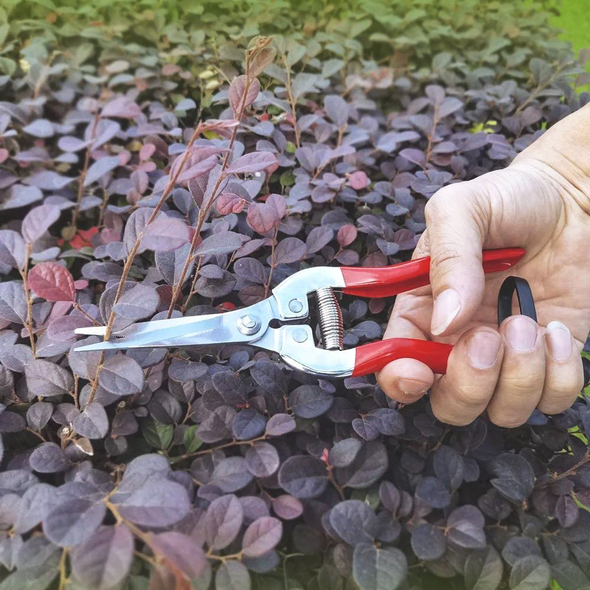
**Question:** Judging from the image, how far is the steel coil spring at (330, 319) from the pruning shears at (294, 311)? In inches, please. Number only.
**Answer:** 0.7

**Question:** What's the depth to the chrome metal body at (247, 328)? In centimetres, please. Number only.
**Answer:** 31.6

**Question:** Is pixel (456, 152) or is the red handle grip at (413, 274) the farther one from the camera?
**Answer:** pixel (456, 152)

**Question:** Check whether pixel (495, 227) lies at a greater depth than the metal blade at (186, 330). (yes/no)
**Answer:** Yes.

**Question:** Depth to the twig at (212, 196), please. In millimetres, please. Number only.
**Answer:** 299

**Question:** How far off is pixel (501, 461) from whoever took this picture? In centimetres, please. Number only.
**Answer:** 30.2

